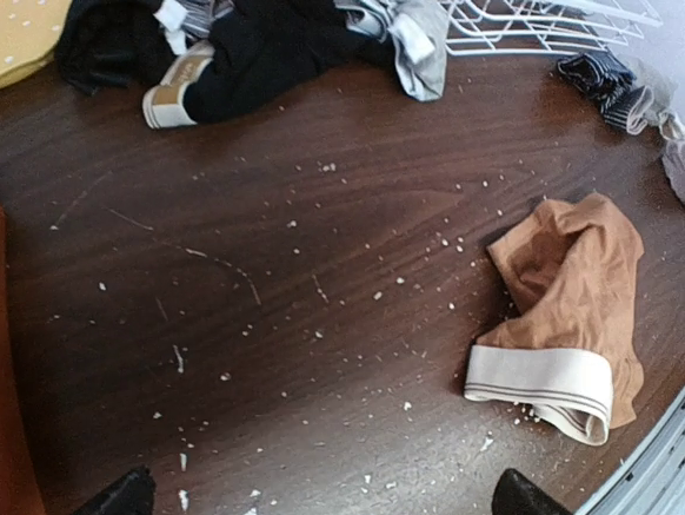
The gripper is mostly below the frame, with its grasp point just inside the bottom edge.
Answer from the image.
- State the distance between the gripper fingertips and the cloth at (x=563, y=358). I need it in inches.
- 6.8 inches
